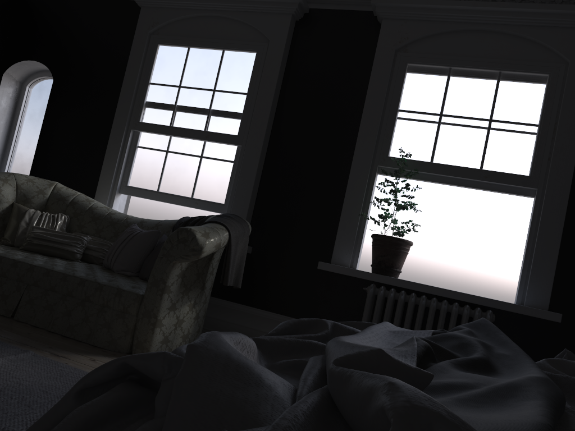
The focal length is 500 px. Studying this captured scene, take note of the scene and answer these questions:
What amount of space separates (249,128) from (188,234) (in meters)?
2.07

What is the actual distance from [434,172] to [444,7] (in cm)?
151

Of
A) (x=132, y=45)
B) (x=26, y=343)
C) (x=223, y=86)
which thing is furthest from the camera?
(x=132, y=45)

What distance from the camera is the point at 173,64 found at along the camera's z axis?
5.50 metres

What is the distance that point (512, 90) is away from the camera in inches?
173

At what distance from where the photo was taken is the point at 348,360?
699 mm

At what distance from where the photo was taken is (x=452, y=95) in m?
4.54

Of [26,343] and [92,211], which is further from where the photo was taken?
[92,211]

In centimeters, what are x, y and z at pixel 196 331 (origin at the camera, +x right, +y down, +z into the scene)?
(-72, 84, 395)

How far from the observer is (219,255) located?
13.3 ft

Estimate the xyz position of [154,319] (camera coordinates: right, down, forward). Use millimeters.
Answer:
(-902, 636, 3381)

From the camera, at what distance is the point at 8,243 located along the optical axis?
4428mm

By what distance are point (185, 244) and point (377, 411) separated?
2954mm

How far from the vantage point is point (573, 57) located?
4.22 metres

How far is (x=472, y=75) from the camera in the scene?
14.8ft

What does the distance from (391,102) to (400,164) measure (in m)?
0.60

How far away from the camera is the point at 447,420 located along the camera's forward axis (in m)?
0.52

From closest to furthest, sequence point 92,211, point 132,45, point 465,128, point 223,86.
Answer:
point 465,128
point 92,211
point 223,86
point 132,45

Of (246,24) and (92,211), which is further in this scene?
(246,24)

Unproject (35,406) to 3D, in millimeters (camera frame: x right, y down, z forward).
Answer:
(-1110, 799, 2195)

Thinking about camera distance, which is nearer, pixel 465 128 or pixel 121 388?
pixel 121 388

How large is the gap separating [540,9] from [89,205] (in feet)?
14.7

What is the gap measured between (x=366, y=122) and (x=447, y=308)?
1854 millimetres
